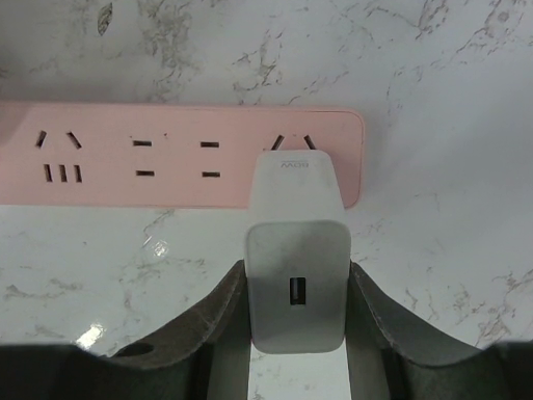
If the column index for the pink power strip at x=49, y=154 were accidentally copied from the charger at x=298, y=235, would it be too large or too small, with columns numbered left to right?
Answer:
too large
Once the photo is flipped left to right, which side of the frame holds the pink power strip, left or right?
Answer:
right
